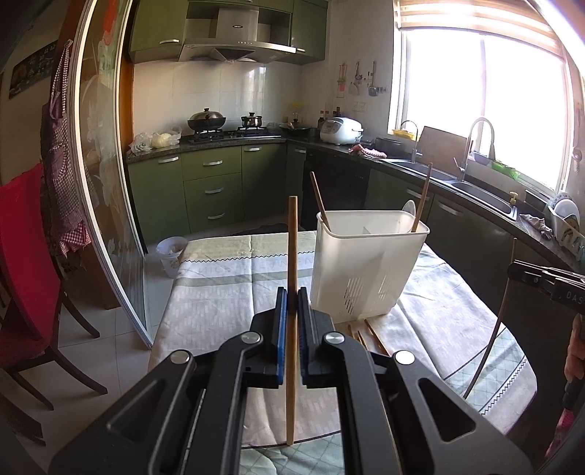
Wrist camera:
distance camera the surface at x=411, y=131 about 1.40m
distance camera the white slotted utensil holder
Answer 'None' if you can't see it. about 0.25m
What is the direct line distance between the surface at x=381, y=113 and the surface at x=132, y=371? about 2.35m
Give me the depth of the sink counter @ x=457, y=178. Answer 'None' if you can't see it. about 1.03m
